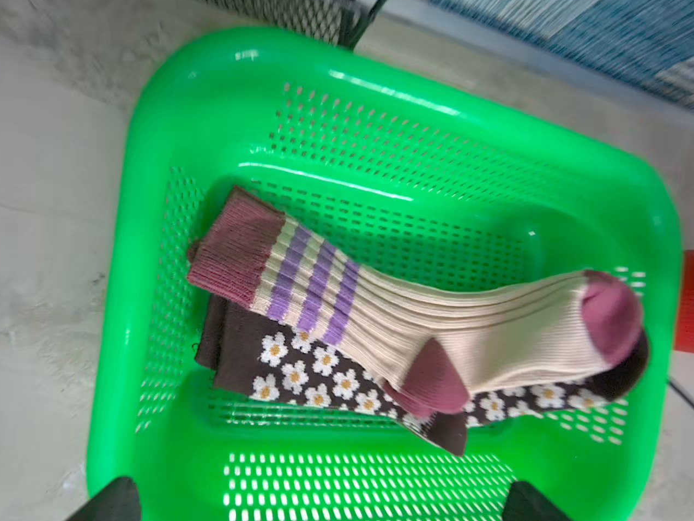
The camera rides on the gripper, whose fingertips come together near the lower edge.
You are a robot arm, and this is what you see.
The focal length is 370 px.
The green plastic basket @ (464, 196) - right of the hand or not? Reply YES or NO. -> YES.
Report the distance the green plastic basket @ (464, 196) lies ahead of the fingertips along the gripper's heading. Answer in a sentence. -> The along-axis distance from the fingertips to the green plastic basket @ (464, 196) works out to 9.2 inches.
